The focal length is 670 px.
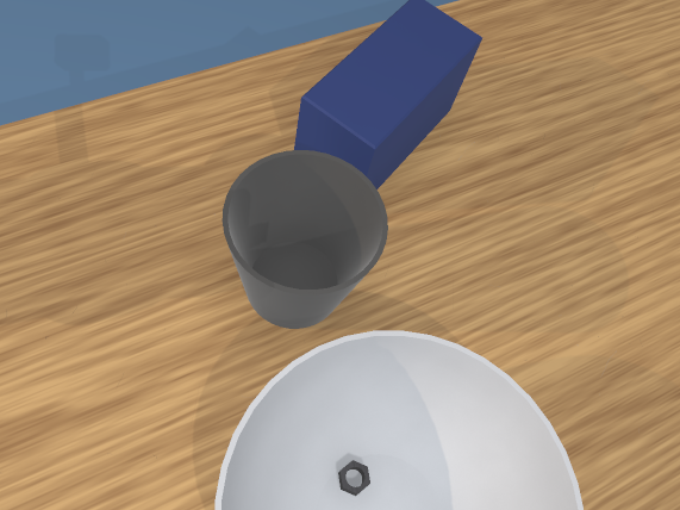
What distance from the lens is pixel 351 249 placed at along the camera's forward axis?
0.42 m

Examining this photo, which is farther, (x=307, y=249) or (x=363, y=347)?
(x=307, y=249)

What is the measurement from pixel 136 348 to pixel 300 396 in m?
0.11

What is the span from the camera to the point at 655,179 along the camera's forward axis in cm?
52.4

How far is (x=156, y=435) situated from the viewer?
38.6cm

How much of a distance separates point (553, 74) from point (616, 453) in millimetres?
308

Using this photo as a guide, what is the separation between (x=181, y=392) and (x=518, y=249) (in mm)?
250

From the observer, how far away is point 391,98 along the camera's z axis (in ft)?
1.37

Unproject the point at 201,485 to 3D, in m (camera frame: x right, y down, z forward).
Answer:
(-0.077, 0.129, 0.378)

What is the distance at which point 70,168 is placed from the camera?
17.92 inches

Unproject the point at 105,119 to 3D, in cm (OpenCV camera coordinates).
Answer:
(-16.7, -9.7, 47.7)

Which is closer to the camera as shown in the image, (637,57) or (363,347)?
(363,347)

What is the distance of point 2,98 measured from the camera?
1239 millimetres

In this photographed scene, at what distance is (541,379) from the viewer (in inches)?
17.14

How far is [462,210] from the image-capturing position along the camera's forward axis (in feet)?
1.59

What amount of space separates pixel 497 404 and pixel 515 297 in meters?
0.11

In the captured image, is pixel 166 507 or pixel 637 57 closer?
pixel 166 507

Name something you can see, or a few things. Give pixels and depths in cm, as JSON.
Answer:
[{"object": "cup", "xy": [303, 234], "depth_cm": 44.3}, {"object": "block", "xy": [388, 91], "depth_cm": 42.0}, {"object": "nut", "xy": [361, 471], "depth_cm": 38.4}, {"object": "bowl", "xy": [409, 437], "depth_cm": 39.9}]
